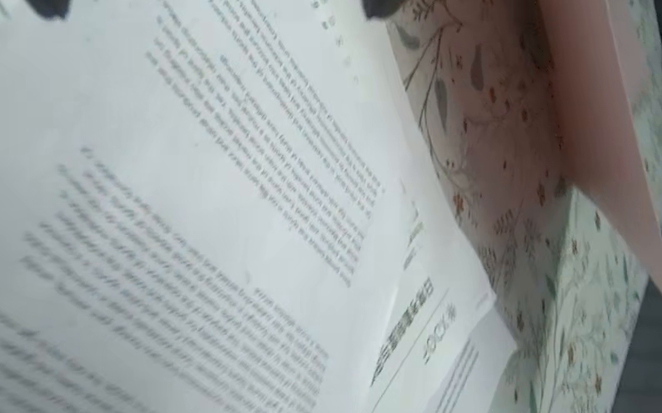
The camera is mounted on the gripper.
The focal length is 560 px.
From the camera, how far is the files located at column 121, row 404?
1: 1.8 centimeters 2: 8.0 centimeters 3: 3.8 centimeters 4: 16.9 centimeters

4

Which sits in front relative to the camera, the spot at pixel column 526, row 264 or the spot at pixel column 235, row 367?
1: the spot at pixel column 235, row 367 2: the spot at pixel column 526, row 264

1

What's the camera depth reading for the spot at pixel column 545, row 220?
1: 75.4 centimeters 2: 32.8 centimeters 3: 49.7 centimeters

3

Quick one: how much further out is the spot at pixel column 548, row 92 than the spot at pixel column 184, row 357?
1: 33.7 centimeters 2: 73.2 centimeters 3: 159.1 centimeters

1

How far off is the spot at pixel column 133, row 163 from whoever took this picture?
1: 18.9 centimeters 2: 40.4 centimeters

1

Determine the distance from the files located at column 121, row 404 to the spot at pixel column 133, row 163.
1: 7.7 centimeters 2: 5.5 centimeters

1

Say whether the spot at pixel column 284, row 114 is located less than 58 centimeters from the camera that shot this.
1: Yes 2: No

1

